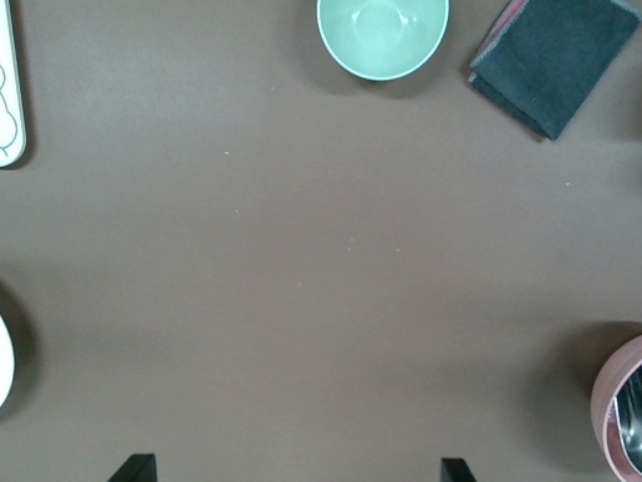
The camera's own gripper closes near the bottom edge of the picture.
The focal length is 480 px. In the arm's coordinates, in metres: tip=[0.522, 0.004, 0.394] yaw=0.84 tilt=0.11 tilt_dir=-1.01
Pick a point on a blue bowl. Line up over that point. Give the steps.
Blue bowl: pixel (378, 35)
Spot straight below the gripper: (331, 270)
Error right in the image: about 0.051 m
Error up in the image: about 0.237 m
Image right, in the arm's axes = (cos(yaw), sin(yaw)) = (cos(0.84), sin(0.84)) = (0.667, 0.745)
Image up, in the arm's axes = (-sin(yaw), cos(yaw)) = (-0.745, 0.667)
Move = error right * image right + error up * image up = 0.051 * (0.667, 0.745) + 0.237 * (-0.745, 0.667) = (-0.143, 0.196) m
New position = tip + move = (0.522, 0.004) + (-0.143, 0.196) = (0.379, 0.200) m
Distance to move = sqrt((-0.143)^2 + 0.196^2) = 0.243 m
Already lined up (within 0.02 m)? 0.243 >= 0.02, so no
